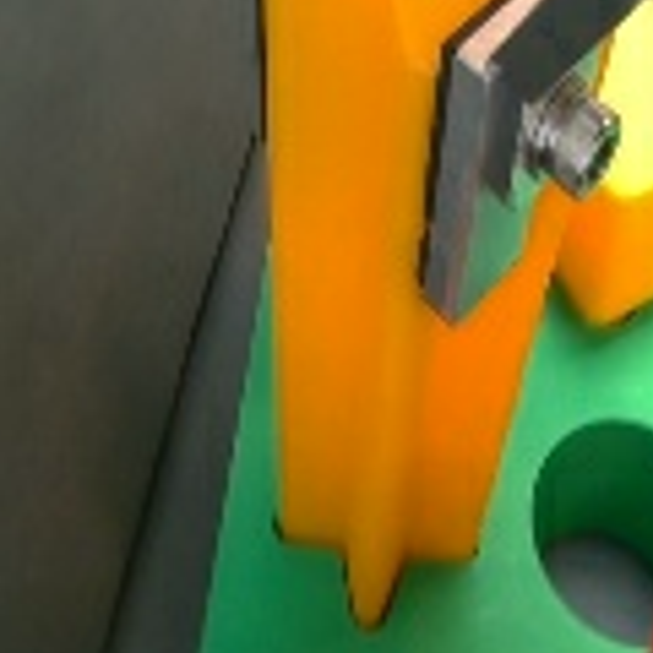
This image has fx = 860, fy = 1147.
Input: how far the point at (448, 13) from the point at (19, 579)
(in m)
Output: 0.189 m
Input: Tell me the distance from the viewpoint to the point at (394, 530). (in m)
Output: 0.199 m
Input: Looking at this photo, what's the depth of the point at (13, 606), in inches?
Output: 9.7 in
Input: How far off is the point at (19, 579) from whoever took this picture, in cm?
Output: 24.9 cm
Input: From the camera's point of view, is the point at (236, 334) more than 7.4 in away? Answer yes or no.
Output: yes
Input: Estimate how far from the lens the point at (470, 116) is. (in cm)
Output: 11.6 cm
